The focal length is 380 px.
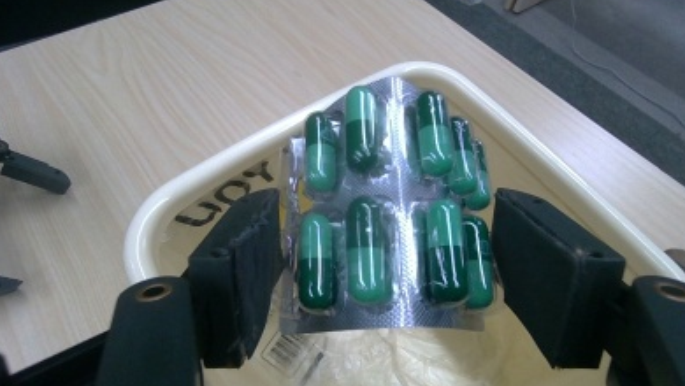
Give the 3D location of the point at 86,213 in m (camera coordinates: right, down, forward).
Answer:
(-0.196, 0.015, 0.294)

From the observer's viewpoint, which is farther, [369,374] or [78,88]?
[78,88]

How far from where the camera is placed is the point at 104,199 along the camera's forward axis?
30.1 centimetres

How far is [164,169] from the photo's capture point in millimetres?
317

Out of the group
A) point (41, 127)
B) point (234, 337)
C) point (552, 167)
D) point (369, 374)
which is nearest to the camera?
point (234, 337)

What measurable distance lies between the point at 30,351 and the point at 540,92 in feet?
1.56

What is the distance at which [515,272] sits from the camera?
3.25 inches

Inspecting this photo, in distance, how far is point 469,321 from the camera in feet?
0.28

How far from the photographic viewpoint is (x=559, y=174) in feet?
0.49

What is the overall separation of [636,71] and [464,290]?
1.82 meters

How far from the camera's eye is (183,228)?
153mm

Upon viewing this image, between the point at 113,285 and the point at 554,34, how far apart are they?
5.776ft

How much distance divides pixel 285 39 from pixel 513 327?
348mm

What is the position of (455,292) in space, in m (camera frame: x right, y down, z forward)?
(0.023, 0.020, 0.076)

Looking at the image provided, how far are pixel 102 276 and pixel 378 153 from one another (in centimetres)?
26.2

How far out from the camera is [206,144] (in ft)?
1.09

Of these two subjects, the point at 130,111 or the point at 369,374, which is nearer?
the point at 369,374

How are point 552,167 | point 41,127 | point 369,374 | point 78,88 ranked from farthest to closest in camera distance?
point 78,88, point 41,127, point 369,374, point 552,167

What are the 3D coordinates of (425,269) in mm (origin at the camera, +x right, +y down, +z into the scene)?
(18, 16, 81)

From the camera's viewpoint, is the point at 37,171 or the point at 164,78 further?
the point at 164,78

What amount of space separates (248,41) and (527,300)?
39.9 cm

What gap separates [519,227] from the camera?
0.08 meters

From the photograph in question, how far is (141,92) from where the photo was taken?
36.0cm
